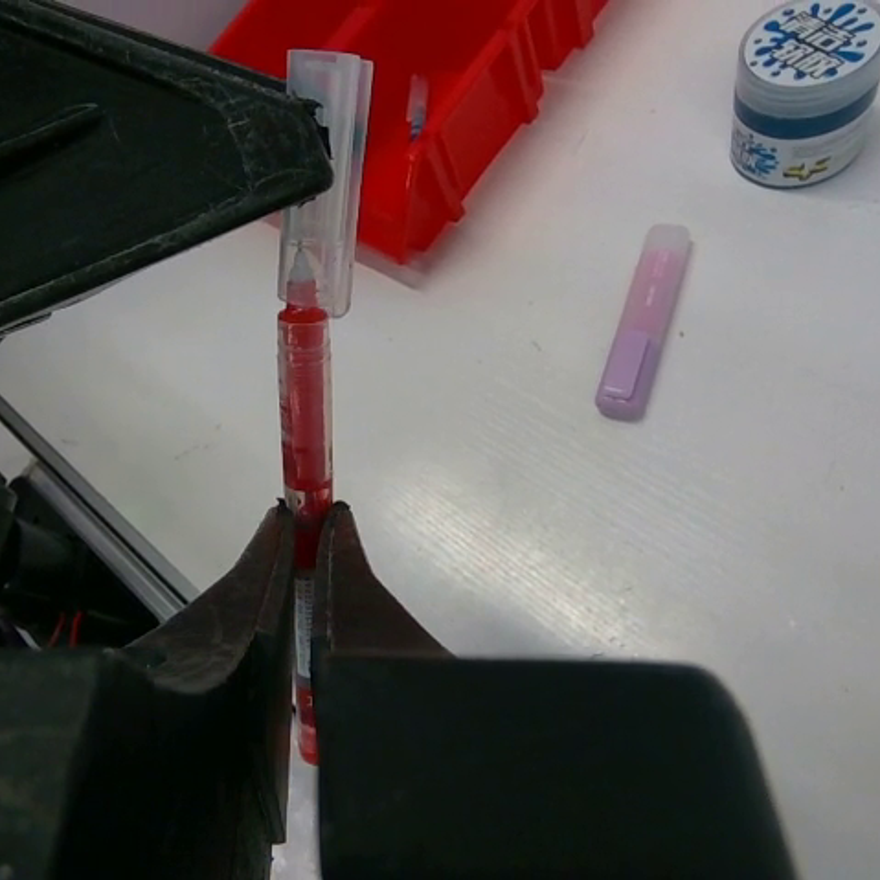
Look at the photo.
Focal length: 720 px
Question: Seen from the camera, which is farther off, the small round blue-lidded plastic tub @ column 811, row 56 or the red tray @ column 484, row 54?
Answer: red tray

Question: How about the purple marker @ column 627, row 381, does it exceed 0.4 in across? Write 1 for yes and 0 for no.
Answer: 1

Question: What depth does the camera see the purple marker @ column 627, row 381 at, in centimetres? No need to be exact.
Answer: 37

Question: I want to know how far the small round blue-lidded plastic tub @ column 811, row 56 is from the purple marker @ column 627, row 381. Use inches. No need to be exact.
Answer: 7

